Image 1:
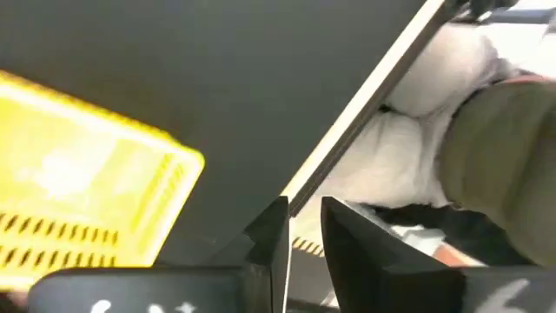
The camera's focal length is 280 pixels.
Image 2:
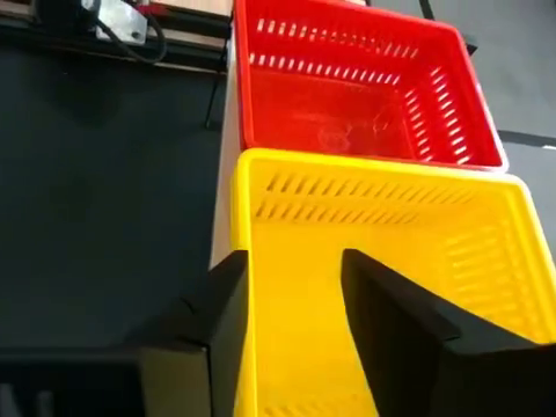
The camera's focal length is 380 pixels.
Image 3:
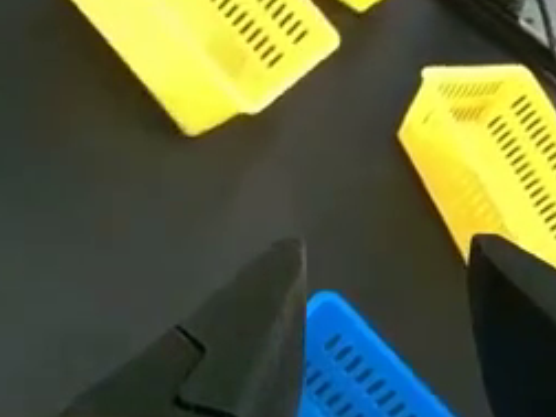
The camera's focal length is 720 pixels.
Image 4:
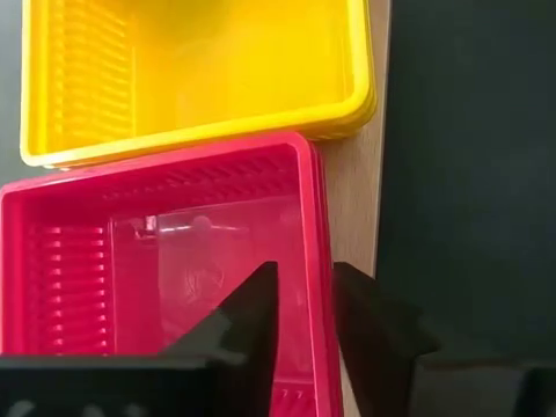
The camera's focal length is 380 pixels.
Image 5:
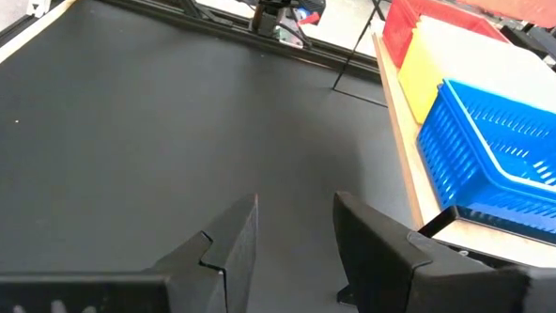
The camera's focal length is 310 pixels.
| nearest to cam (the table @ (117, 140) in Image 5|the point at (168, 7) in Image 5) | the table @ (117, 140) in Image 5 |
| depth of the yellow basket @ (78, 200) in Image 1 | 8.5in |
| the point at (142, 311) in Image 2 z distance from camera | 12.6in |
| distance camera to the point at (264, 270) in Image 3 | 3.6in |
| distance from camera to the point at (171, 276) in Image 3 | 14.3in |
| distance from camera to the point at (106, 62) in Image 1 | 7.4in |
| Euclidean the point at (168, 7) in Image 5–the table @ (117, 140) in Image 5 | 14.0in |
